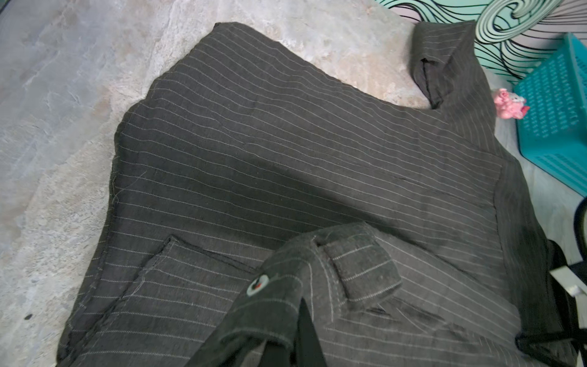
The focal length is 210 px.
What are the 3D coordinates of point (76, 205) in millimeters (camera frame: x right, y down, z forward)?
(-184, 14, 177)

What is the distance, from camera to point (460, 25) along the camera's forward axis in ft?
1.199

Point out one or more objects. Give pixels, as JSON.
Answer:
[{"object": "buttoned cuff", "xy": [317, 279]}]

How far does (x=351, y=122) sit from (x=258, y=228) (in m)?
0.200

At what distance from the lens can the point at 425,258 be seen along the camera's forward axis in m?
0.255

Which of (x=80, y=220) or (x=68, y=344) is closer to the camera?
(x=68, y=344)

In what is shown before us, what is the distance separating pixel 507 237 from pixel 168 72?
1.890ft

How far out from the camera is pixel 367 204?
0.913 feet

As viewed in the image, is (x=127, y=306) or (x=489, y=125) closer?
(x=127, y=306)

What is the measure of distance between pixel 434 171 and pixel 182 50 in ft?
1.315

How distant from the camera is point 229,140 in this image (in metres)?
0.235

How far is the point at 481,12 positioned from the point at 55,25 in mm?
682

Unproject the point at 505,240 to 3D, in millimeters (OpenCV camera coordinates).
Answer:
(382, 85, 361)

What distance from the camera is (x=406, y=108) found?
13.80 inches

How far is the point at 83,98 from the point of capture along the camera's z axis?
198 millimetres

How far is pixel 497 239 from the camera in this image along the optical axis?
1.164ft

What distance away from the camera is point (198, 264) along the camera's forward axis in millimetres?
196
